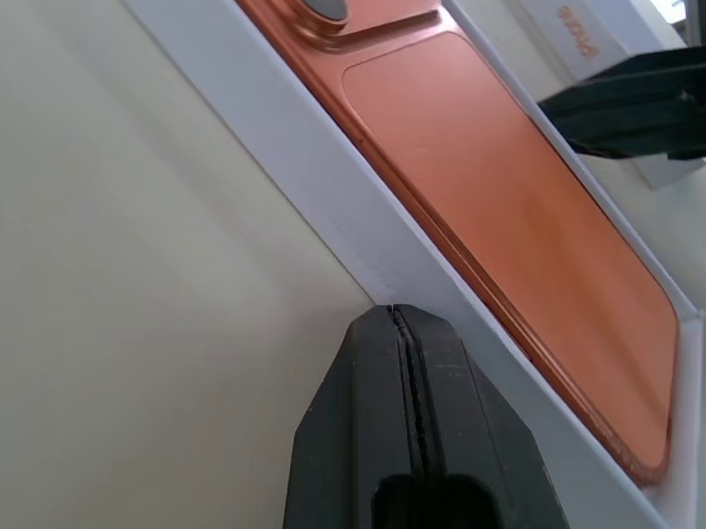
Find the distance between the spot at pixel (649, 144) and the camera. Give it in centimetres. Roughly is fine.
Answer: 17 cm
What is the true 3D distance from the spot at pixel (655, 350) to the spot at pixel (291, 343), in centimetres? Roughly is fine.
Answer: 10 cm
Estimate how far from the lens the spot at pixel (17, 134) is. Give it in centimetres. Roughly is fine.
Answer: 8 cm
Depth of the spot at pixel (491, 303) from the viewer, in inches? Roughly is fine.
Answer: 4 in
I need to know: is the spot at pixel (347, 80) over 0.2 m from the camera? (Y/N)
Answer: N
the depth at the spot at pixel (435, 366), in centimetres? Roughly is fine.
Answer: 7 cm
